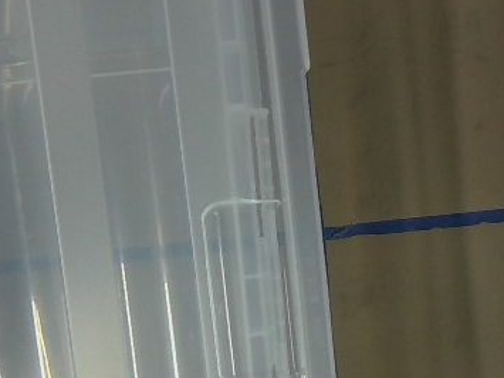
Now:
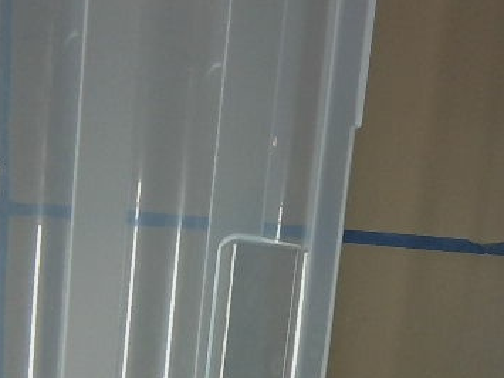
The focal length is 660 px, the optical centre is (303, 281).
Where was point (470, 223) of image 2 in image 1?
out of view
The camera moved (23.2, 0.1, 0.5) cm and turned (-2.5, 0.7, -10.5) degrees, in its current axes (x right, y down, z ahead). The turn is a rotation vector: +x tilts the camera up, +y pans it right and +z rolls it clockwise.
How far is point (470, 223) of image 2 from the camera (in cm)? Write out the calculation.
Same point in image 1: out of view, so can't triangulate
Estimated depth ≈ 48.1 cm
